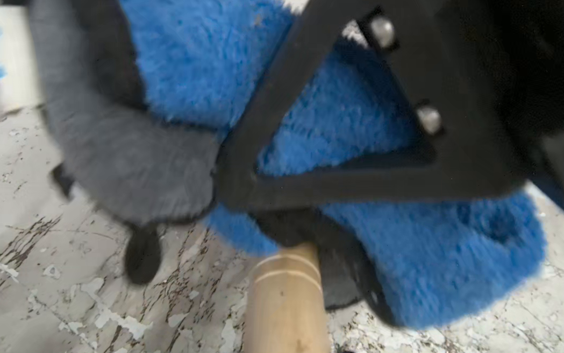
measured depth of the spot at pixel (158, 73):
8.2 cm
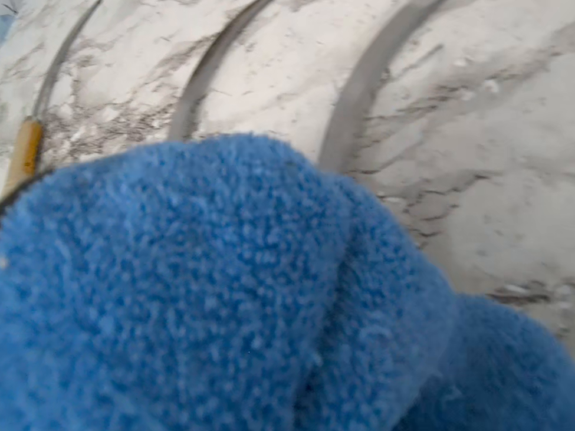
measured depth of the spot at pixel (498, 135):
18.0 cm
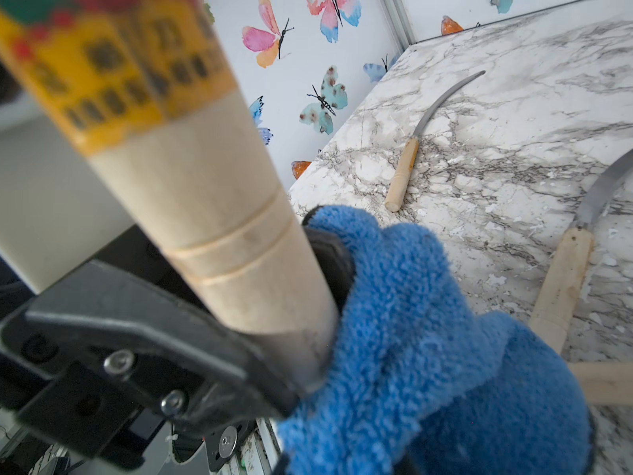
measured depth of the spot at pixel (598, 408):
16.4 cm
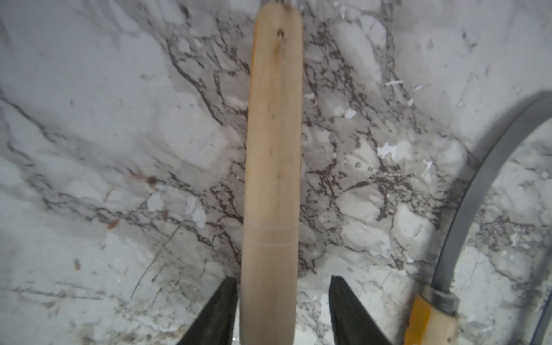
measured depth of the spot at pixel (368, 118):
10.0 cm
